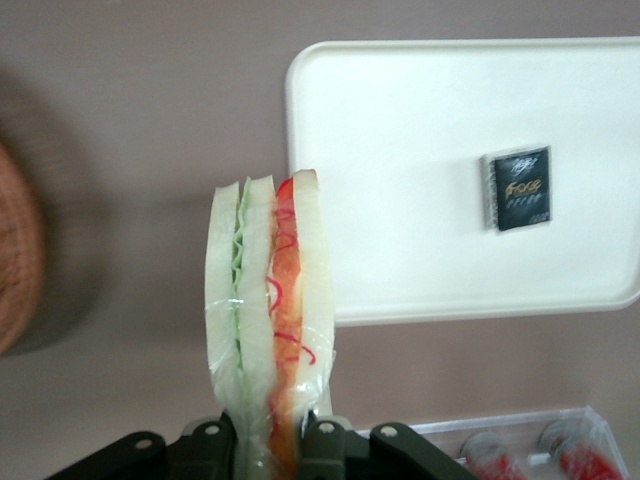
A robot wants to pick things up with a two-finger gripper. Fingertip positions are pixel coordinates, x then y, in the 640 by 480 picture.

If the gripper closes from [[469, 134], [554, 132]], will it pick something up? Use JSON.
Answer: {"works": false, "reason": "slips"}

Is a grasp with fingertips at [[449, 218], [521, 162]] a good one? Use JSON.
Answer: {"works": false, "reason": "finger_hits_object"}

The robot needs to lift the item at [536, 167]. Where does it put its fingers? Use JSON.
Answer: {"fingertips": [[481, 146], [487, 232]]}

